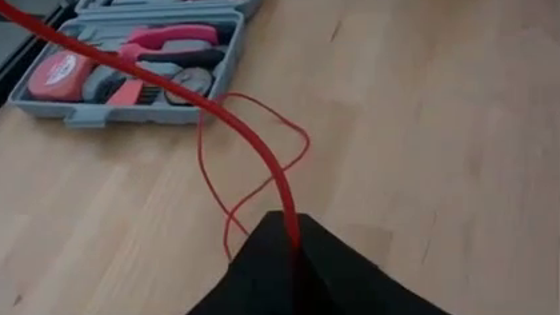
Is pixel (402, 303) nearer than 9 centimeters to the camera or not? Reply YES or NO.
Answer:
YES
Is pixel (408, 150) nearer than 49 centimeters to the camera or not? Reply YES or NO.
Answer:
YES
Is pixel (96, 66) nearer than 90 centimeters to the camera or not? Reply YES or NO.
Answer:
YES
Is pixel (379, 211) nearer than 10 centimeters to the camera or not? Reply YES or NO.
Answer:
NO
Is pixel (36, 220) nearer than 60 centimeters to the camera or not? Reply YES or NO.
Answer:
YES
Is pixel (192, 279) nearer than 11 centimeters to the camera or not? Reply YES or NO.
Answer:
NO
